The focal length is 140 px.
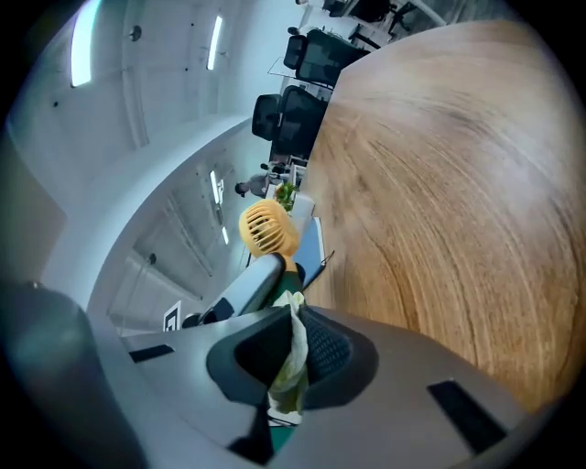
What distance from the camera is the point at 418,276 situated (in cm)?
9.2

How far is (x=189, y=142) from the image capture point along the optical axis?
67.78 inches

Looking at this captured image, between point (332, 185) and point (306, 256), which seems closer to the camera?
point (332, 185)

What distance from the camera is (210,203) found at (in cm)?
468.8

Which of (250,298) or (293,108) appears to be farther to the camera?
(293,108)

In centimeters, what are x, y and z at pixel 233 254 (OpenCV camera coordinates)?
(-284.7, 73.5, 589.3)

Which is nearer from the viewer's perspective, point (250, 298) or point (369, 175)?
point (250, 298)

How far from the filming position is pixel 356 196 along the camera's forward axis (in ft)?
0.692

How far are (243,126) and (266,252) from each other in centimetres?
437.5

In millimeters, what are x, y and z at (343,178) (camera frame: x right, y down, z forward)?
(98, -124, 267)

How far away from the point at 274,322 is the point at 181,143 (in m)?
2.984

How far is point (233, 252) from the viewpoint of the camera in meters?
5.947

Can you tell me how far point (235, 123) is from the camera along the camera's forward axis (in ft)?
8.705

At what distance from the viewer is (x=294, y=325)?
0.328 feet

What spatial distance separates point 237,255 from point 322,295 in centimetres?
629.5

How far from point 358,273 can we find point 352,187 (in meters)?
0.148

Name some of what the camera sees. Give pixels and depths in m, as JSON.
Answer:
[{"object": "fan", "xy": [267, 229], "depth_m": 0.144}, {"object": "pale yellow-green cloth", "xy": [295, 360], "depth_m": 0.086}]

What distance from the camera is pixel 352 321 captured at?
7.5cm
